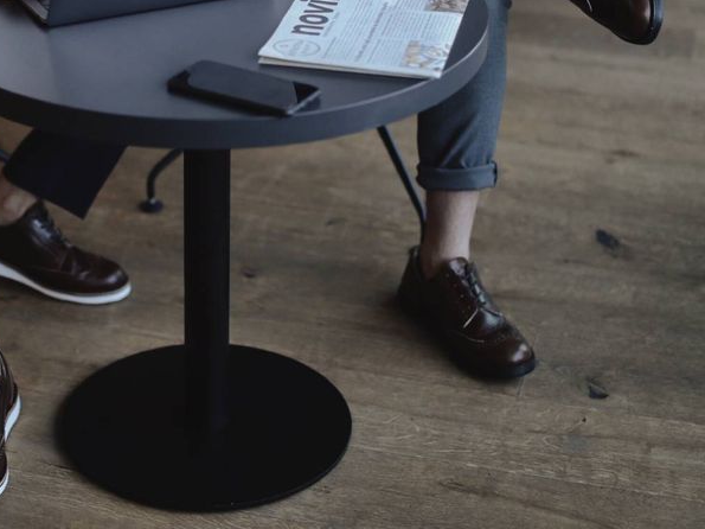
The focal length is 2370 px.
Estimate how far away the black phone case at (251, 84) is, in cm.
280.5
